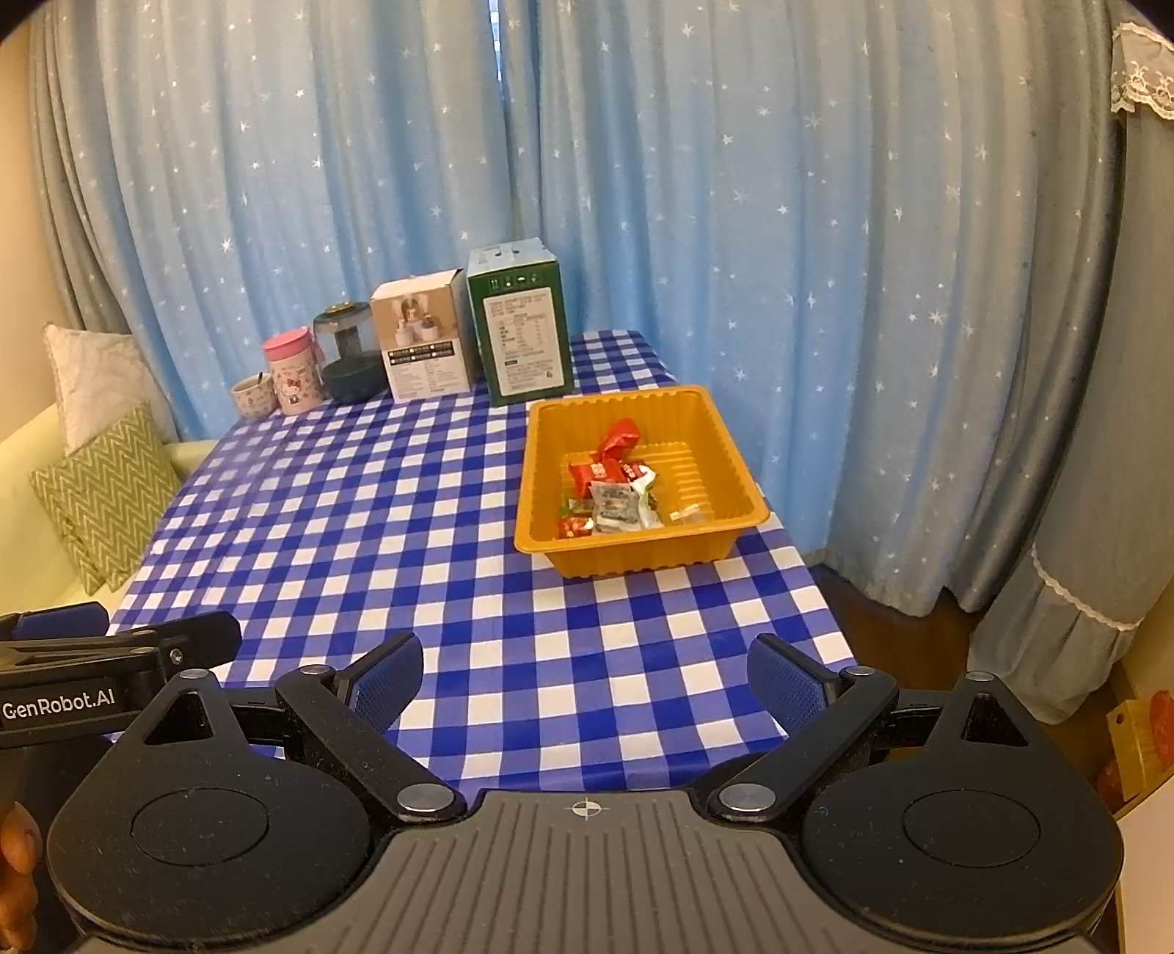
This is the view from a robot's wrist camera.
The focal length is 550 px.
Query: To get to the green carton at column 515, row 286 in this view, which way must the yellow plastic tray at column 695, row 459 slide, left or right?
Result: left
Query: is a 50 centimeters opening between the fingers too small for the yellow plastic tray at column 695, row 459?
Result: no
Query: Is the yellow plastic tray at column 695, row 459 down or up from the green carton at column 515, row 286 as it appears in the image?
Result: down
